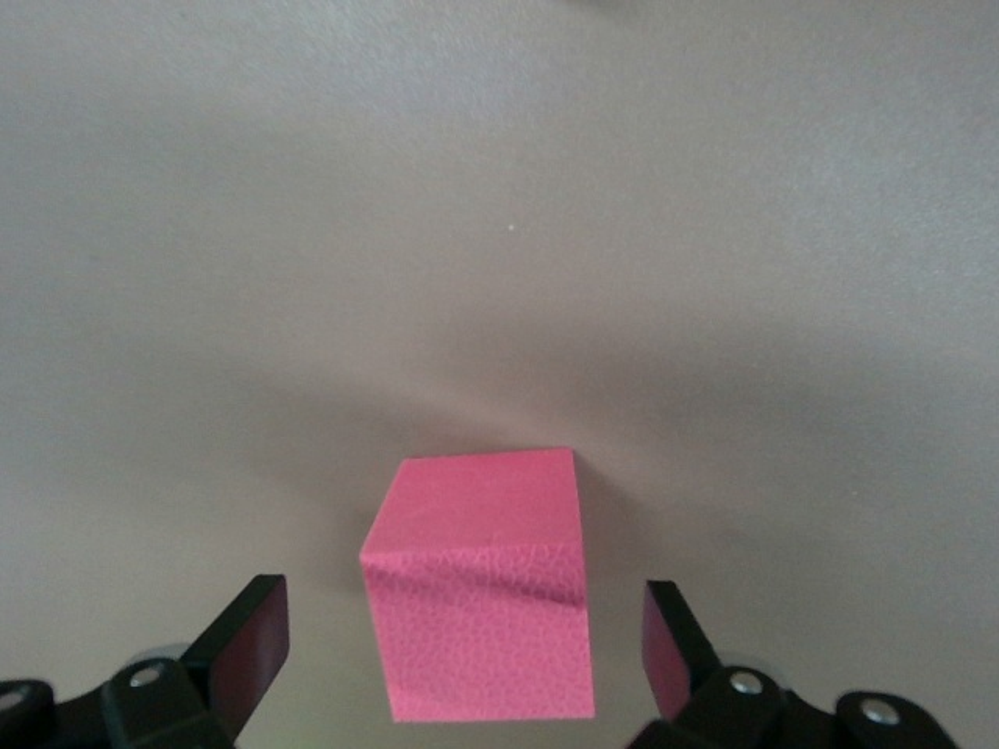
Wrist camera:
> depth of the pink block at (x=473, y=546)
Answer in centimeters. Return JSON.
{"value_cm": 16.2}
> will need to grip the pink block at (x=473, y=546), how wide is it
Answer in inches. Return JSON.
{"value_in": 2.3}
